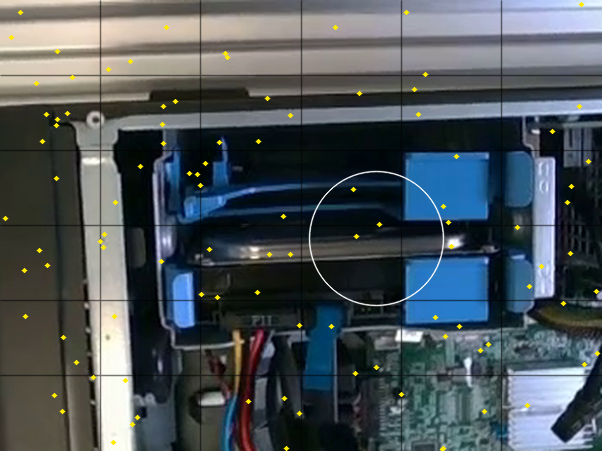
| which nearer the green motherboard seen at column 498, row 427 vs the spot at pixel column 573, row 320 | spot at pixel column 573, row 320 |
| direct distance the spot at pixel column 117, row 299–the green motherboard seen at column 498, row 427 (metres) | 0.256 |
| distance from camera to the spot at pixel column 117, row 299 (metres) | 0.195 |
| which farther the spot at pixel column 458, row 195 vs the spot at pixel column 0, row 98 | spot at pixel column 0, row 98 |
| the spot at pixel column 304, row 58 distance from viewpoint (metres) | 0.364 |
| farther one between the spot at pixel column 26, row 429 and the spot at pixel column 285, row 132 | spot at pixel column 285, row 132 |
